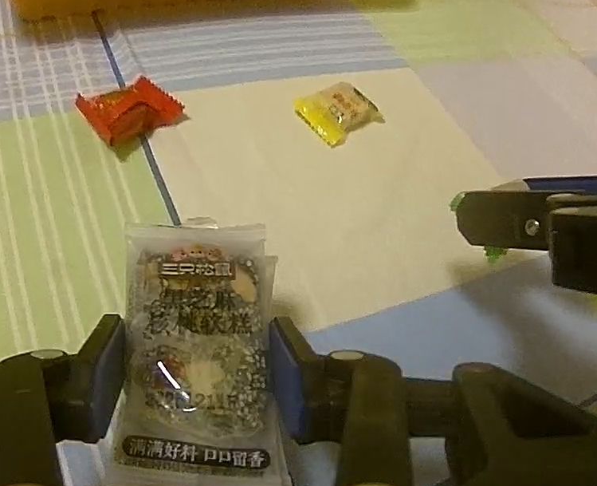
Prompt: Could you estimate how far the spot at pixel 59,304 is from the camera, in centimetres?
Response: 21.2

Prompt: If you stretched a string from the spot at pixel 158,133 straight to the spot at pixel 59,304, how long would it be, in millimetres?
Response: 102

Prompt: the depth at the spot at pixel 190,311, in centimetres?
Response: 14.9

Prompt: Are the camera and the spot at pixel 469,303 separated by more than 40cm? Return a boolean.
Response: False

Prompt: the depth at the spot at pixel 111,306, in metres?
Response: 0.217

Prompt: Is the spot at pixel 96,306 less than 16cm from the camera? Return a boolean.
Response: False

